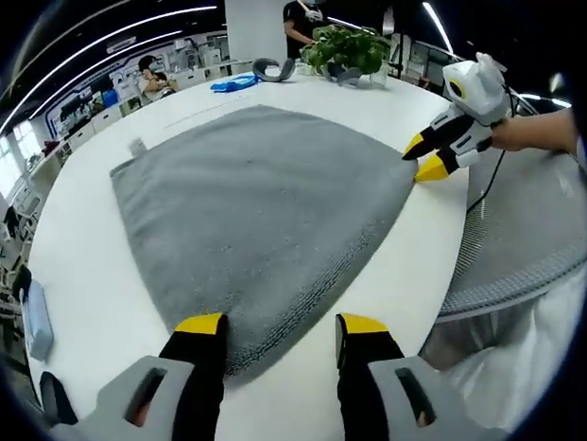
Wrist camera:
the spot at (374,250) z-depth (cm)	15.7
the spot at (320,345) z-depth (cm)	10.9
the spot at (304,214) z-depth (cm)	18.2
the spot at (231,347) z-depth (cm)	10.6
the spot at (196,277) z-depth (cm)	13.8
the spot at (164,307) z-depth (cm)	11.9
